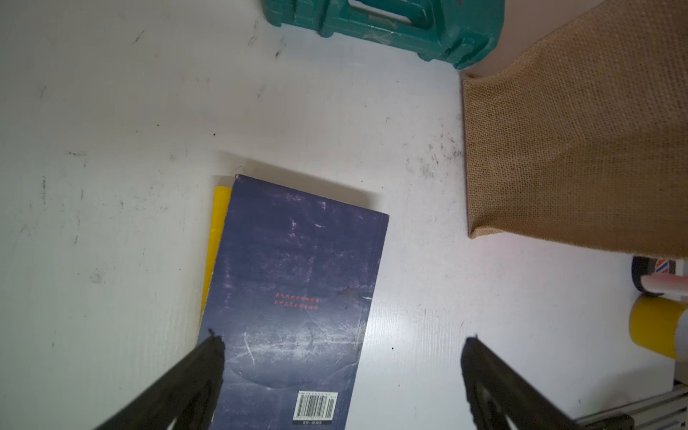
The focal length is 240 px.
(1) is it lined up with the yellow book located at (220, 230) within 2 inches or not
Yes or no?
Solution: no
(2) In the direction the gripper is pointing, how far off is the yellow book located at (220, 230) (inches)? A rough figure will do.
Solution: roughly 5 inches
